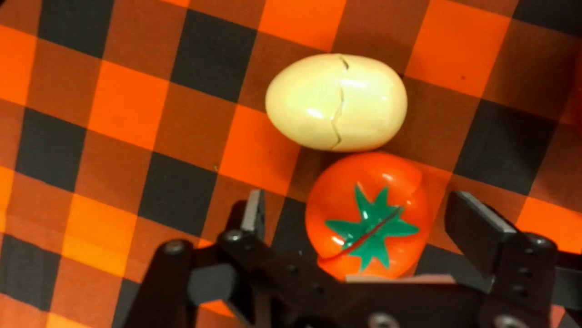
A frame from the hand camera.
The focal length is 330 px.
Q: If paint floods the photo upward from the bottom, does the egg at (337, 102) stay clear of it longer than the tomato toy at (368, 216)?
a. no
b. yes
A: b
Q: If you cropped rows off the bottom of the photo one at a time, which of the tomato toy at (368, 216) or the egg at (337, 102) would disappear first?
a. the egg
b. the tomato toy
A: b
